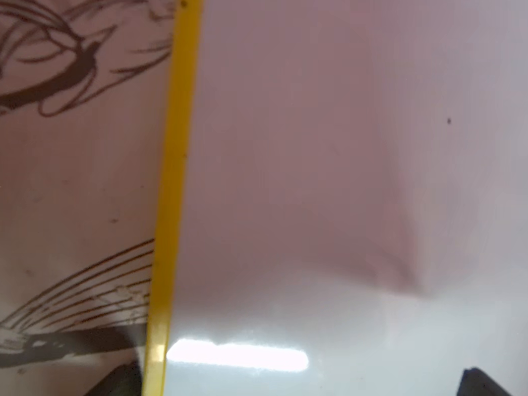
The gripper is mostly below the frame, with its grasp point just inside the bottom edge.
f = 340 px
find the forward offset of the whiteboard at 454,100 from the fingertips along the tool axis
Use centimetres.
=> 4.4
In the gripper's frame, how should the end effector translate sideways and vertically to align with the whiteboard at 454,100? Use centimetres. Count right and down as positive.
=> (+4.7, -6.5)
